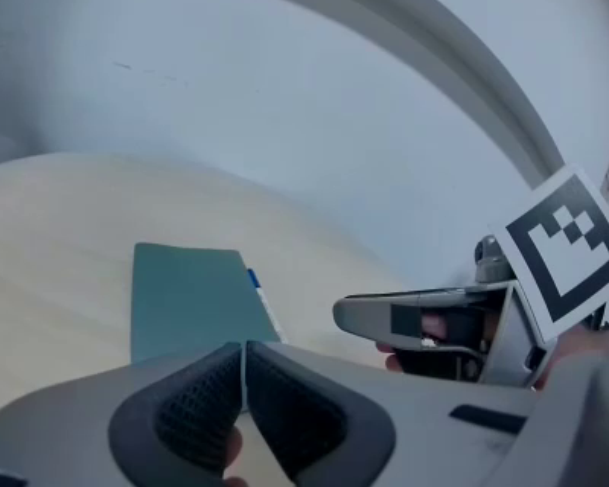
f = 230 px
[request] So which is further, pixel (422, 183) or pixel (326, 85)? Tell me briefly.
[reply] Looks like pixel (422, 183).
[request] distance camera pixel (317, 105)
Tell me briefly.
[reply] Estimated at 68.1 cm.
[request] Which is closer: pixel (436, 146), pixel (159, 203)? Tell me briefly.
[reply] That would be pixel (159, 203).
[request] As seen in the photo, which lies farther from the camera: pixel (128, 222) or pixel (326, 253)? Tell me briefly.
[reply] Pixel (326, 253) is further.
